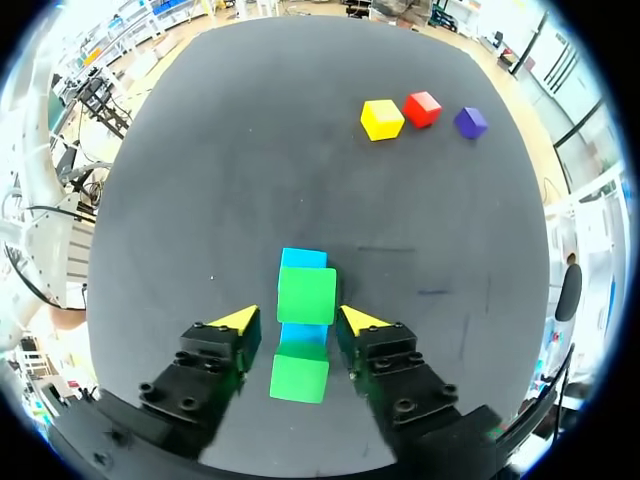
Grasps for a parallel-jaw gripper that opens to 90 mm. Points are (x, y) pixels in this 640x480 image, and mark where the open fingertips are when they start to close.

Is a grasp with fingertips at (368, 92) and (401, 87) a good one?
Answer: No

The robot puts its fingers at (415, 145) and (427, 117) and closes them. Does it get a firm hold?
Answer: No

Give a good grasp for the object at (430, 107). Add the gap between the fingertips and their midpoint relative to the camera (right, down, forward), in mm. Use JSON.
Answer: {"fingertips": [[404, 94], [435, 137]], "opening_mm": 70, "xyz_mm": [129, -137, 189]}

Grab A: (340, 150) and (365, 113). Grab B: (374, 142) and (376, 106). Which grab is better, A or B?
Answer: B

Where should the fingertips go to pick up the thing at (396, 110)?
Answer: [[360, 104], [400, 148]]

